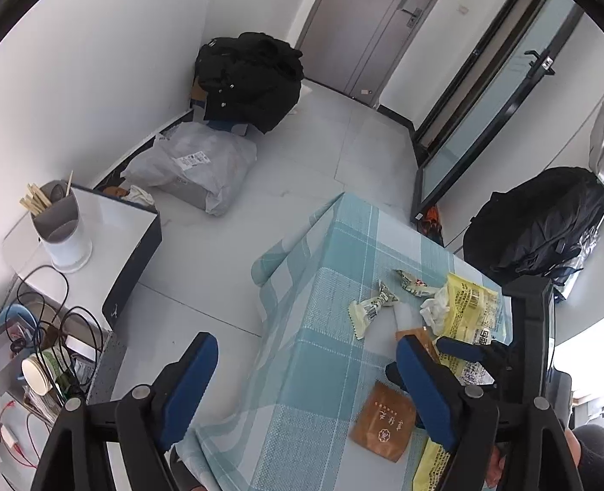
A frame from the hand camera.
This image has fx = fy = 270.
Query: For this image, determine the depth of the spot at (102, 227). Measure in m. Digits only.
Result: 0.514
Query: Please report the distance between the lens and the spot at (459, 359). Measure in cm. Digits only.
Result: 23.4
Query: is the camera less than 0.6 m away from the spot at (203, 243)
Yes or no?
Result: no
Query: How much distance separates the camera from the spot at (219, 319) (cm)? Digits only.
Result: 61.7
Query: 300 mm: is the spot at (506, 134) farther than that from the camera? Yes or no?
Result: yes
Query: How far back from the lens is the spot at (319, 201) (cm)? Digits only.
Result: 102.3
